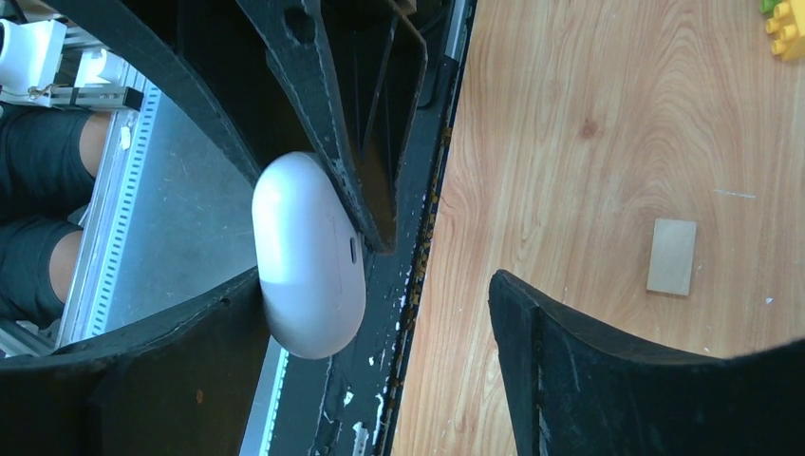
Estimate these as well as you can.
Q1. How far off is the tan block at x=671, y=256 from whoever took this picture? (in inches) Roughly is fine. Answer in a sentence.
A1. The tan block at x=671, y=256 sits 11 in from the camera.

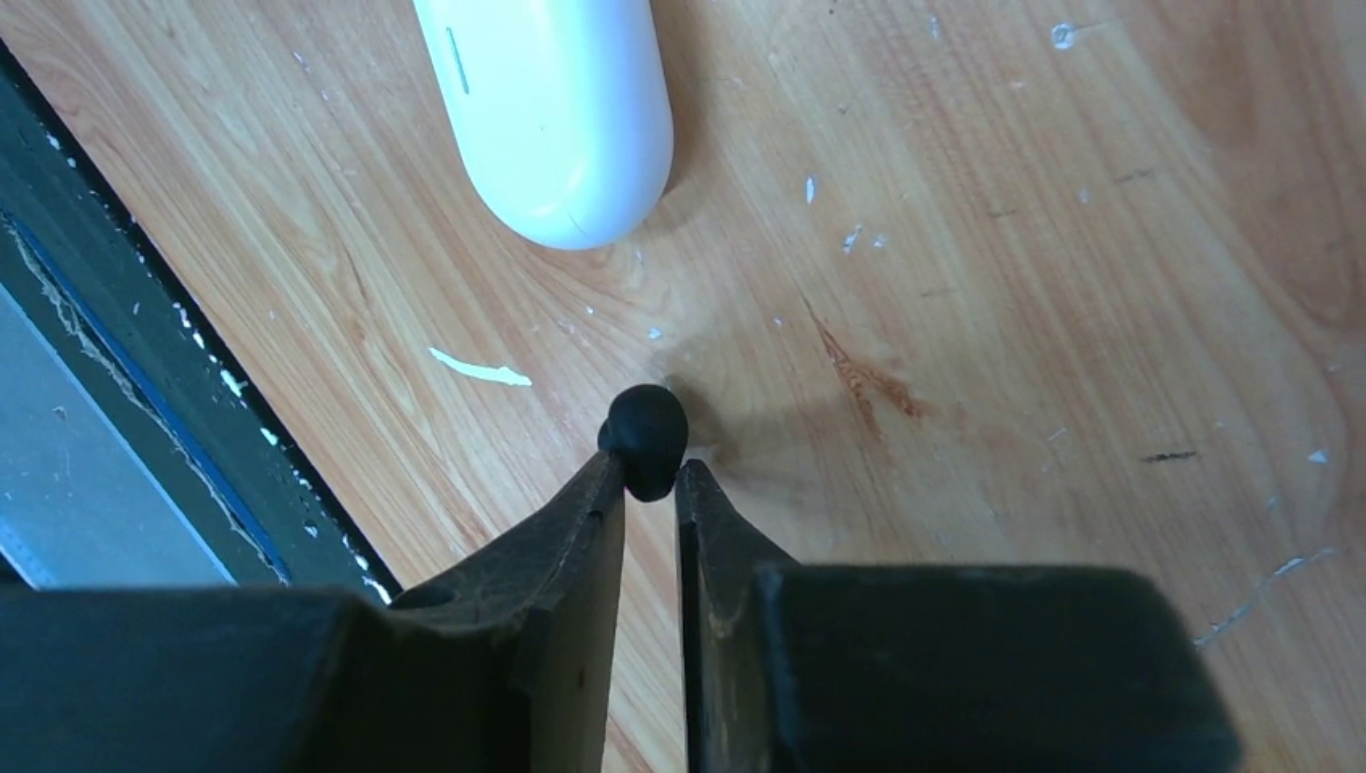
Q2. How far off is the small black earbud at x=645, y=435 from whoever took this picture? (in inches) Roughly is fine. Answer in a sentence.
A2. The small black earbud at x=645, y=435 sits 6 in from the camera.

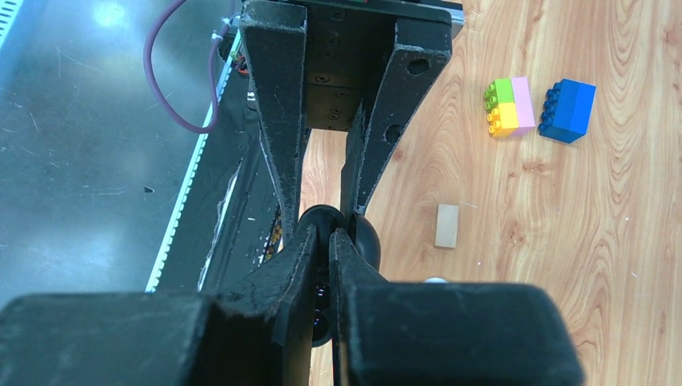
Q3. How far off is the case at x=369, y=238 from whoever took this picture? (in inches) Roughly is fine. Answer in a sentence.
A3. The case at x=369, y=238 sits 6 in from the camera.

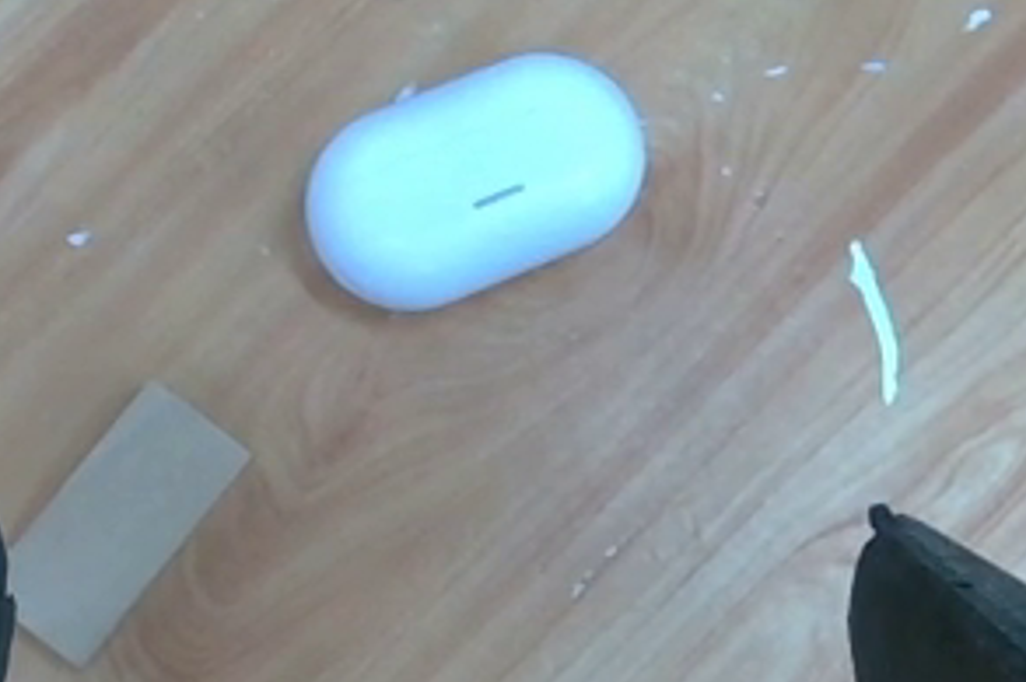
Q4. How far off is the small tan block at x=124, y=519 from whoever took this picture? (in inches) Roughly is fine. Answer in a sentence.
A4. The small tan block at x=124, y=519 sits 11 in from the camera.

